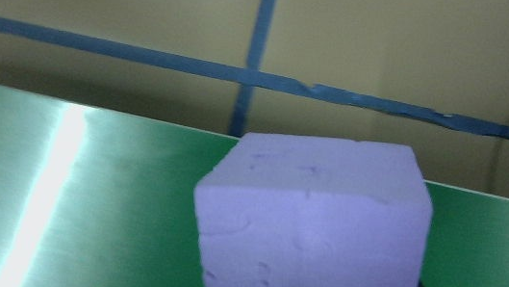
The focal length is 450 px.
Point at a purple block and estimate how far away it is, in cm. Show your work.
Position in the image: (314, 252)
Edge pixels: (199, 245), (425, 245)
Span in pixels = 425 - 199 = 226 px
Real span ≈ 5.7 cm
Depth = focal length · real span / span in pixels = 450 · 5.7 / 226 = 11.3 cm
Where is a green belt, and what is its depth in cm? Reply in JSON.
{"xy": [83, 222], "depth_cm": 21.9}
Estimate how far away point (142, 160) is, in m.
0.221
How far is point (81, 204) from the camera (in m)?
0.219
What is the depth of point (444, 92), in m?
0.294
